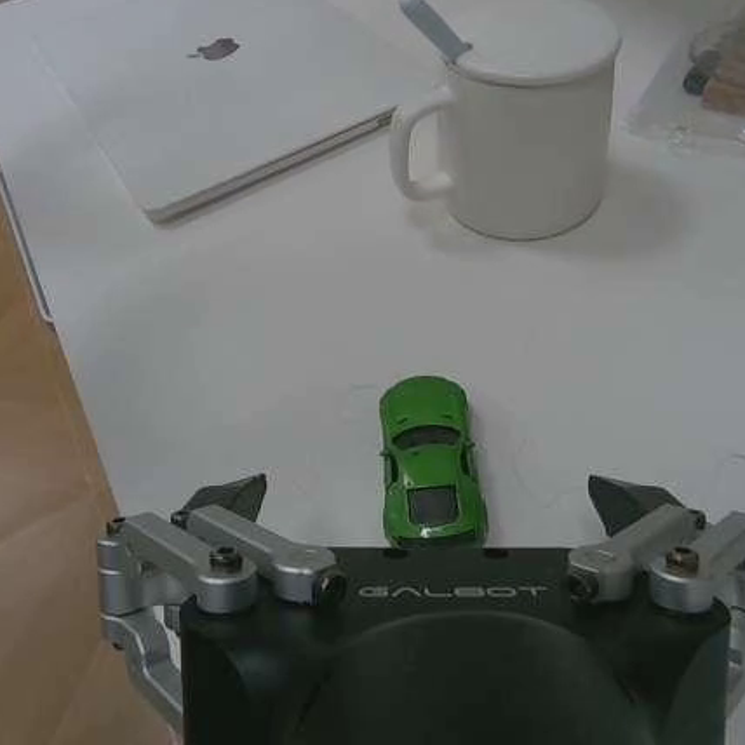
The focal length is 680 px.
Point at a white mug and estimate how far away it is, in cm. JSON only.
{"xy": [519, 119], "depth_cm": 31.7}
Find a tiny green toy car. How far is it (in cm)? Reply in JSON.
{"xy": [425, 456], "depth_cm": 26.3}
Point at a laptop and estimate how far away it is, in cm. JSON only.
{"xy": [221, 73], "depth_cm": 49.6}
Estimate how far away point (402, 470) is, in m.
0.26
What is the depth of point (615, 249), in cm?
36.2
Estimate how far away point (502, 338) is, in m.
0.33
